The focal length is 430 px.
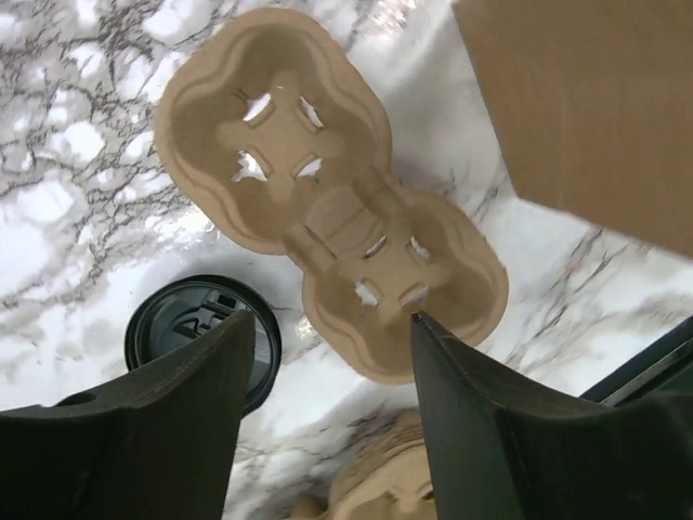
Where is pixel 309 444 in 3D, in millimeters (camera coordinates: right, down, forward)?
(-30, 135, 318)

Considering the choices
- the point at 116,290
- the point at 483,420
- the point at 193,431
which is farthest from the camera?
the point at 116,290

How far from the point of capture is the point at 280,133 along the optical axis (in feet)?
0.816

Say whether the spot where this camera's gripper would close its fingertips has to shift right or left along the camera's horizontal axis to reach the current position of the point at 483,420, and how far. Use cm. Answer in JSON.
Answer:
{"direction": "right", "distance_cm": 2.8}

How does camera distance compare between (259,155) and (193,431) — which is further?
(259,155)

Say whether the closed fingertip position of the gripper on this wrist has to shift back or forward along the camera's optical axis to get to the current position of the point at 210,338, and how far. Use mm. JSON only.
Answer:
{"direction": "back", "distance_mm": 37}

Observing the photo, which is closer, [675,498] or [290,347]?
[675,498]

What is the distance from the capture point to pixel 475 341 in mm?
251

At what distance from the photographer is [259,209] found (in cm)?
24.0

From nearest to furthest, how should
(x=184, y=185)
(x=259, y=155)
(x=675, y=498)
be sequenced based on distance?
(x=675, y=498) < (x=184, y=185) < (x=259, y=155)

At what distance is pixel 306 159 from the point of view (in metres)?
0.251

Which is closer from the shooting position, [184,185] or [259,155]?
[184,185]

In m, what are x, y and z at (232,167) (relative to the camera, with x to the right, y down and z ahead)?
(-0.065, -0.055, 0.236)

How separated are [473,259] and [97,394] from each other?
0.201 metres

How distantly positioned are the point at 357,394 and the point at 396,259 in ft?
0.346

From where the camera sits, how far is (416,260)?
27.7cm

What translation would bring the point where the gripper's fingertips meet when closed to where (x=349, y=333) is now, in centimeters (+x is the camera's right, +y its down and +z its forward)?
(0.6, 2.1, 9.7)

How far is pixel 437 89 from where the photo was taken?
0.248 metres

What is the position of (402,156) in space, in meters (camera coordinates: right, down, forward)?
(0.032, -0.066, 0.258)

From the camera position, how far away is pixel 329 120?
0.772 ft

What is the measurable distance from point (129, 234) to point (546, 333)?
0.289 meters

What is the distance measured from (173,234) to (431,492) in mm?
252

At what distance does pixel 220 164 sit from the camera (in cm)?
23.1

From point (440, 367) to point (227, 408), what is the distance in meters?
0.058

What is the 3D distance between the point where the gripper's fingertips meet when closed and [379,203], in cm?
9.4

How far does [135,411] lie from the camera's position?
6.6 centimetres

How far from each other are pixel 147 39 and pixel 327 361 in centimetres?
22.4
